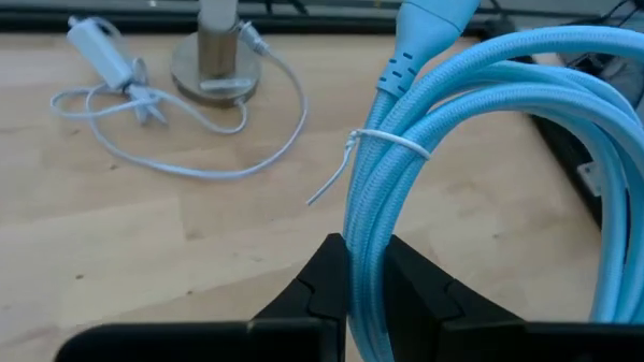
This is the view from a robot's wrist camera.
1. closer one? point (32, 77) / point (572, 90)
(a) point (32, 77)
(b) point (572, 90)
b
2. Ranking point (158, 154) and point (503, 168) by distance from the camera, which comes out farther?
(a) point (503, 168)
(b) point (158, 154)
a
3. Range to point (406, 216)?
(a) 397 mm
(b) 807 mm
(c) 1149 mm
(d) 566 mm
a
